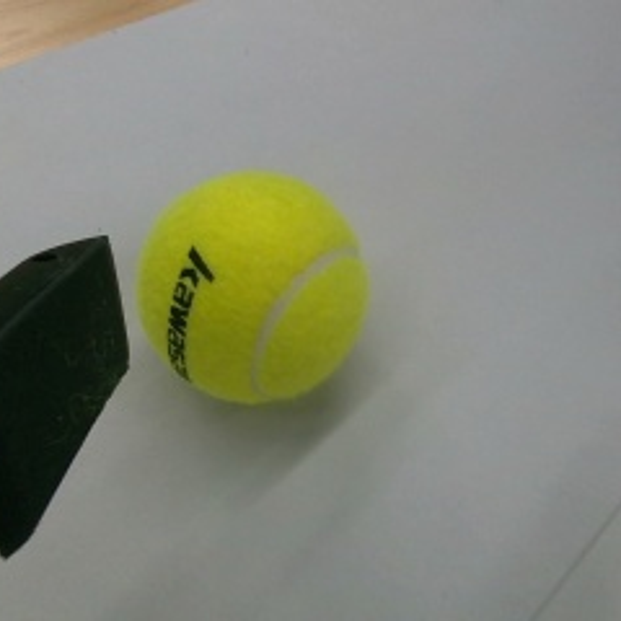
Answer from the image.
Prompt: For the yellow tennis ball at (249, 267), is its width over 100mm?
Response: No

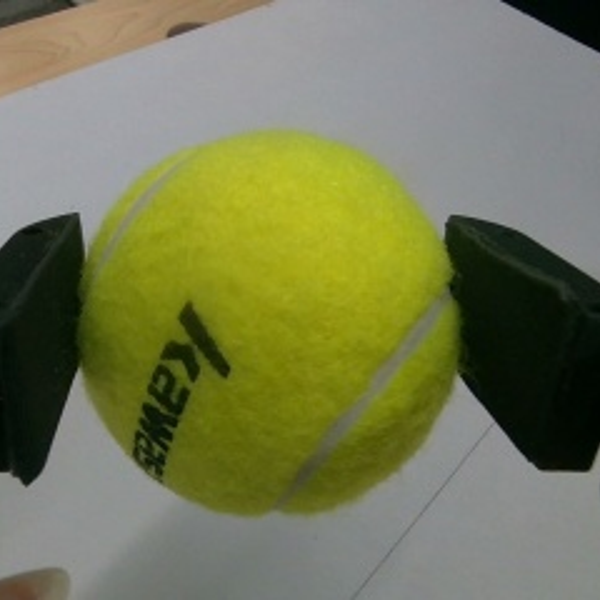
Prompt: For the fuzzy yellow-green tennis ball at (268, 318), is its width over 20mm?
Response: Yes

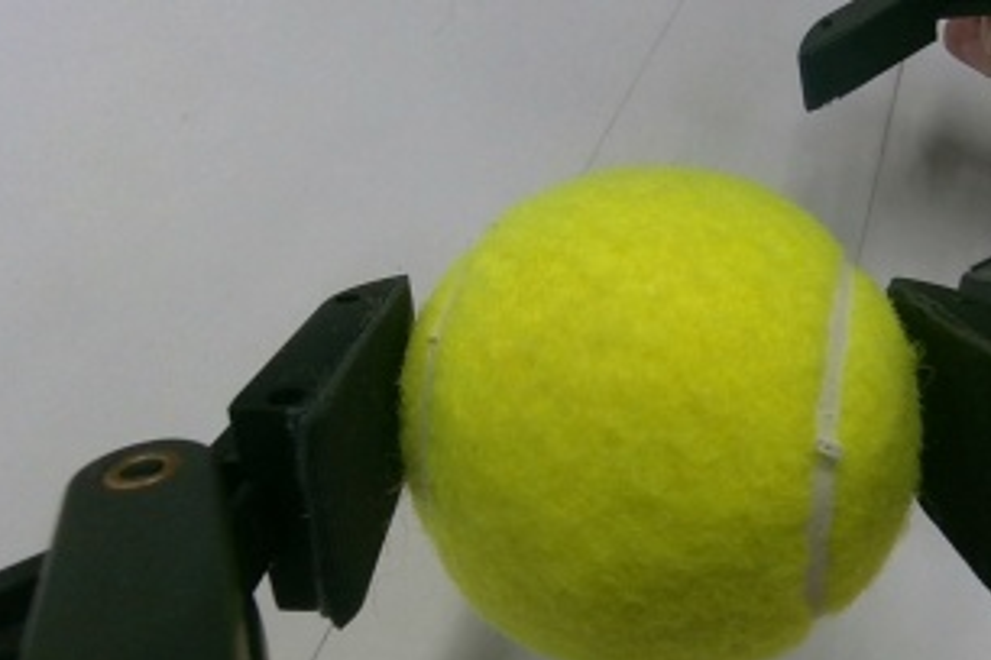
Prompt: For the tennis ball at (662, 431), is its width over 80mm?
Response: No

